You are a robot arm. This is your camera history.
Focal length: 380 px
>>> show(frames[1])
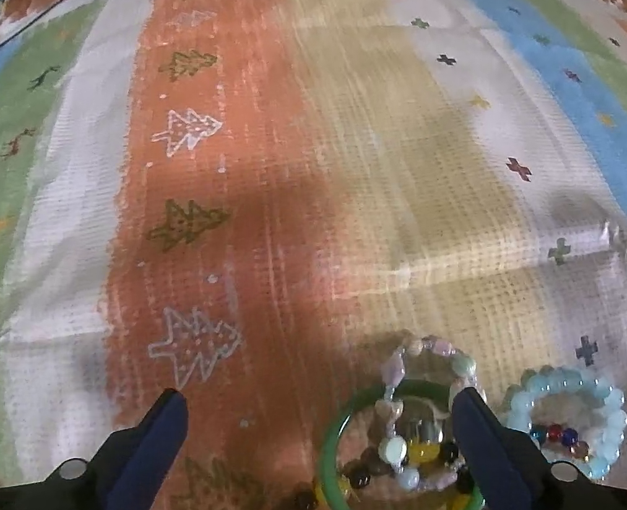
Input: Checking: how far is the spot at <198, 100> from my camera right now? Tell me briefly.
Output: Maybe 0.225m.
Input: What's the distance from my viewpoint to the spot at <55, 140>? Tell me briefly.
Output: 0.213m or so.
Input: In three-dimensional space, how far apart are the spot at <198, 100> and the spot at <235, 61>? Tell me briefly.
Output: About 0.045m apart.
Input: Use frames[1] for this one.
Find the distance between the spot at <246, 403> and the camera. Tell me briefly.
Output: Looks like 0.149m.
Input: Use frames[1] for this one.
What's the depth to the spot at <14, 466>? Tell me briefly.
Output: Approximately 0.122m.
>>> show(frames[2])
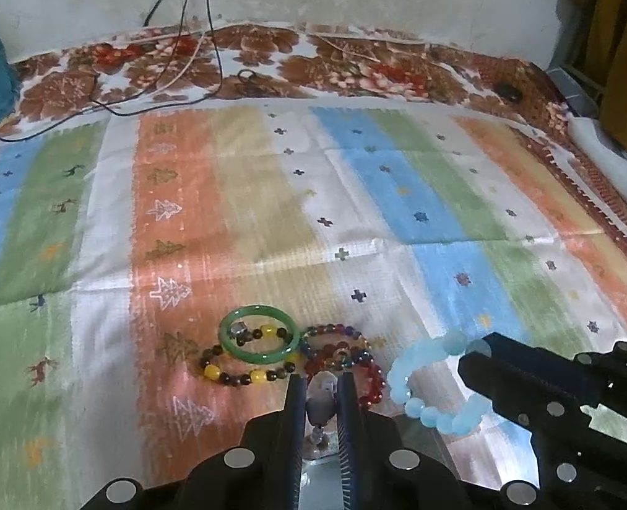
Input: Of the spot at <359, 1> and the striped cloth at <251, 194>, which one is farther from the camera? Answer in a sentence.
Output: The spot at <359, 1> is deeper.
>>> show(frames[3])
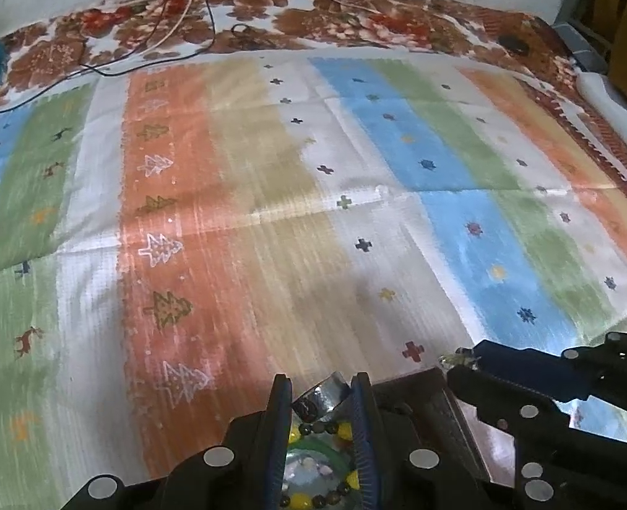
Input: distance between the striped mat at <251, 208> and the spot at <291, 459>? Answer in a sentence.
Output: The distance is about 0.245m.
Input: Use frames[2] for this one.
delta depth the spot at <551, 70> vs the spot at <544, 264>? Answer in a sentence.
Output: The spot at <551, 70> is 0.560m farther back.
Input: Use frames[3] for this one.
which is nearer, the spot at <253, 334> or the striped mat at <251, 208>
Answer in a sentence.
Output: It's the spot at <253, 334>.
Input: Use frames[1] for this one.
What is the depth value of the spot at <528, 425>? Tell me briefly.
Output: Depth: 0.140m.
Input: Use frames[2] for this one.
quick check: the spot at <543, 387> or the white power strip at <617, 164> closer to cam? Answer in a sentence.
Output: I'd say the spot at <543, 387>.
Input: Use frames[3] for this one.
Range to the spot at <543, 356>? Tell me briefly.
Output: About 0.138m from the camera.
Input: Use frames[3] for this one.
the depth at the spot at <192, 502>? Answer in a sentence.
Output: It's roughly 0.058m from the lens.
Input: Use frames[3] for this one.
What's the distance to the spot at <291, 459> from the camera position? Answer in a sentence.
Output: It's about 0.236m away.
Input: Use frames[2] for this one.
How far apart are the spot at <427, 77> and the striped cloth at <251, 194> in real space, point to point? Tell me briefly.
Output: About 0.678m.
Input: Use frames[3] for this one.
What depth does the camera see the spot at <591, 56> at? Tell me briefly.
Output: About 0.867m from the camera.
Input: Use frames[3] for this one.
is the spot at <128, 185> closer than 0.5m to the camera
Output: yes
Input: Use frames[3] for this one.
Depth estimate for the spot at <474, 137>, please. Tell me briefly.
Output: About 0.548m.
